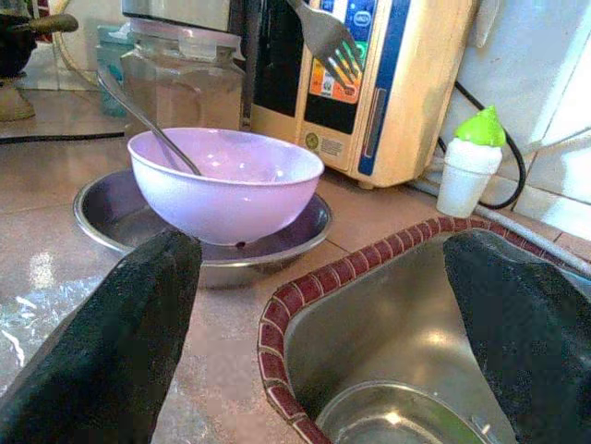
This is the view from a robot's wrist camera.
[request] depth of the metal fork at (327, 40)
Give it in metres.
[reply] 0.214
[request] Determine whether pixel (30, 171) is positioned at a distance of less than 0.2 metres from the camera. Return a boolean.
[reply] false
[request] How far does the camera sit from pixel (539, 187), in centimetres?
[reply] 42.9
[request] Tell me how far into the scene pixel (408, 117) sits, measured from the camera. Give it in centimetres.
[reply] 37.4
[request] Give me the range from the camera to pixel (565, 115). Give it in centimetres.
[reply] 40.0
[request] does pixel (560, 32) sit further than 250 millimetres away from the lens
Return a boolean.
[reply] true
